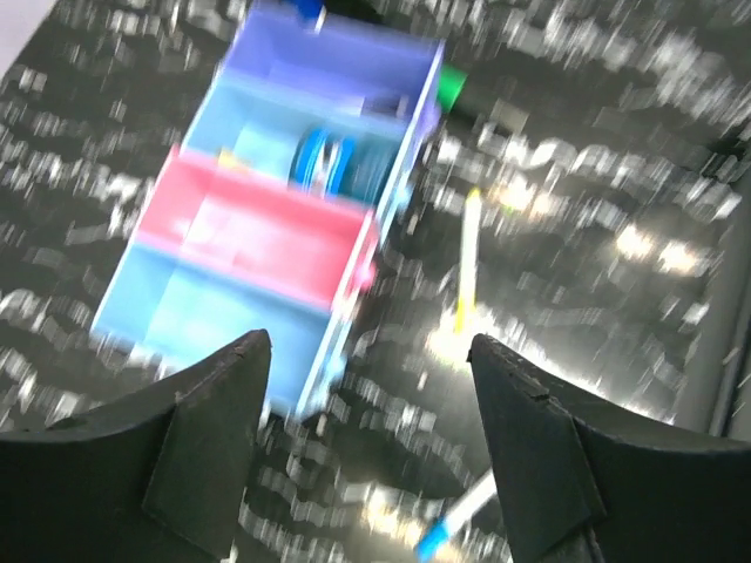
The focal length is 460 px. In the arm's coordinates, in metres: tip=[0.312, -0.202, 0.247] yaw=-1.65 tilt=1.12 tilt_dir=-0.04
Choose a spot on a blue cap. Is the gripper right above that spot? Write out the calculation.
Blue cap: pixel (434, 540)
Spot straight below the gripper: (391, 381)
Offset right in the image ≈ 0.033 m
Offset up in the image ≈ -0.119 m
Image right, in the arm's axes = (cos(yaw), sin(yaw)) = (cos(-1.65), sin(-1.65)) = (-0.079, -0.997)
Image up, in the arm's axes = (-sin(yaw), cos(yaw)) = (0.997, -0.079)
Move = offset right × image right + offset up × image up = 0.033 × (-0.079, -0.997) + (-0.119) × (0.997, -0.079) = (-0.121, -0.024) m
Goal = tip + move = (0.312, -0.202) + (-0.121, -0.024) = (0.191, -0.226) m
Distance to move = √((-0.121)² + (-0.024)²) = 0.123 m
Lined up (within 0.02 m)? 0.123 ≥ 0.02, so no
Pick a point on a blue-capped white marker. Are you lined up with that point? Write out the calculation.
Blue-capped white marker: pixel (481, 492)
Spot straight below the gripper: (391, 381)
Offset right in the image ≈ 0.070 m
Offset up in the image ≈ -0.084 m
Image right, in the arm's axes = (cos(yaw), sin(yaw)) = (cos(-1.65), sin(-1.65)) = (-0.079, -0.997)
Image up, in the arm's axes = (-sin(yaw), cos(yaw)) = (0.997, -0.079)
Move = offset right × image right + offset up × image up = 0.070 × (-0.079, -0.997) + (-0.084) × (0.997, -0.079) = (-0.089, -0.063) m
Goal = tip + move = (0.312, -0.202) + (-0.089, -0.063) = (0.223, -0.265) m
Distance to move = √((-0.089)² + (-0.063)²) = 0.109 m
Lined up (within 0.02 m)? 0.109 ≥ 0.02, so no
